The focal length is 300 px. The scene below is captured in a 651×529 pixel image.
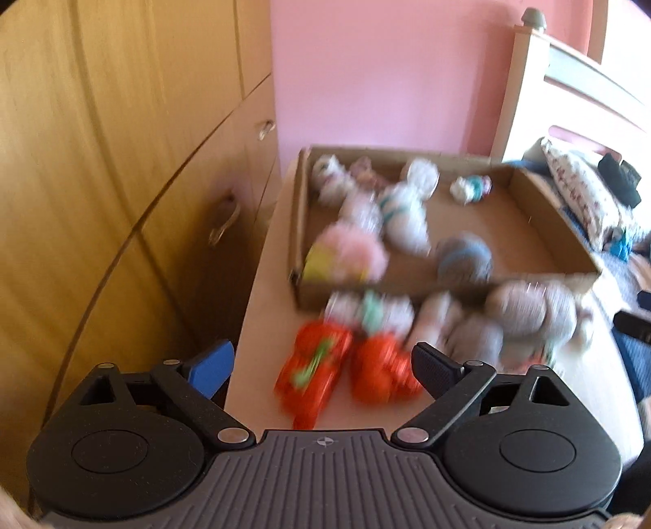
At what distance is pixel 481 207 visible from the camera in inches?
13.51

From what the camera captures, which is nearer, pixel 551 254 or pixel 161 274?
pixel 161 274

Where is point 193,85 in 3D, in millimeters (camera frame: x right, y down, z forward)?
(-131, -196, 245)

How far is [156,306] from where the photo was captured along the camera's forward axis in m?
0.23

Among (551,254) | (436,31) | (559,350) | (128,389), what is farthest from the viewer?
(436,31)

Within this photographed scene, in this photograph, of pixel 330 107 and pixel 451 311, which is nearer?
pixel 451 311

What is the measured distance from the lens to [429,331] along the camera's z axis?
207 millimetres

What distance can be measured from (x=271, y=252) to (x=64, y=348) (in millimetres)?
210

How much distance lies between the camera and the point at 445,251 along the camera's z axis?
0.24 metres

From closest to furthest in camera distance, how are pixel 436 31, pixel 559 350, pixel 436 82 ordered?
pixel 559 350 → pixel 436 31 → pixel 436 82

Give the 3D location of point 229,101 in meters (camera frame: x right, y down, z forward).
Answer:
(-0.128, -0.244, 0.357)

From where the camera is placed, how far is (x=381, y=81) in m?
0.66

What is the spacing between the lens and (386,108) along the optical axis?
711mm

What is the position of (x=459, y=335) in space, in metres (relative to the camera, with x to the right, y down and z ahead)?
(0.097, 0.040, 0.199)

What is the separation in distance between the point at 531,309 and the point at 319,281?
0.16m

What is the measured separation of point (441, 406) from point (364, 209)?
22.8 cm

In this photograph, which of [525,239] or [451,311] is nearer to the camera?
[451,311]

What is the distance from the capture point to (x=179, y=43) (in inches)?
7.69

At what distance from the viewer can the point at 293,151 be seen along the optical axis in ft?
2.68

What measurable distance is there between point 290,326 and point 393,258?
0.12 metres

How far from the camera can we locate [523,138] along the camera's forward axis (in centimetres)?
64.3

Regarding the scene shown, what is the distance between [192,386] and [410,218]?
0.25 meters

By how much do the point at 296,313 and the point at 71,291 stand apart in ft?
0.56
